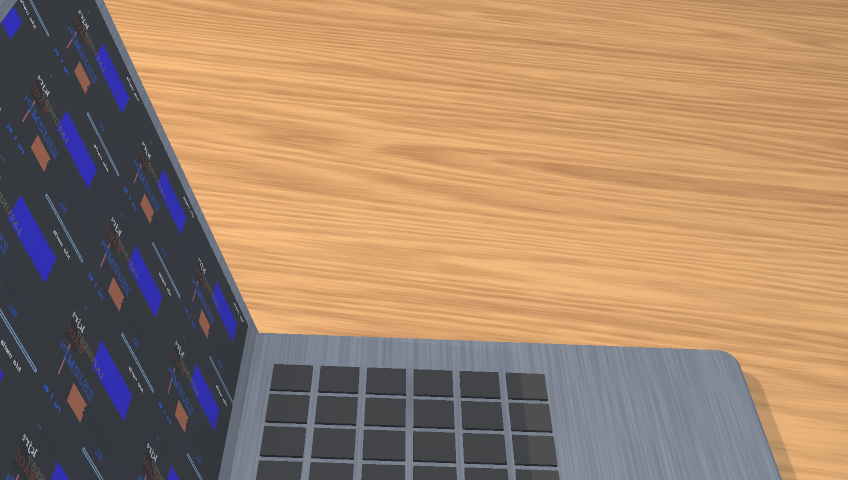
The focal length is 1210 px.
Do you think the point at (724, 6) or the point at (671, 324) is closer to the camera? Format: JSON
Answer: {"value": "point at (671, 324)"}
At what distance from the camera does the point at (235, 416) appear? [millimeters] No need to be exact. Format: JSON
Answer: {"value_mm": 459}
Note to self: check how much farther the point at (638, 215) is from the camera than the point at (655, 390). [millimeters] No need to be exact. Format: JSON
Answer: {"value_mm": 141}
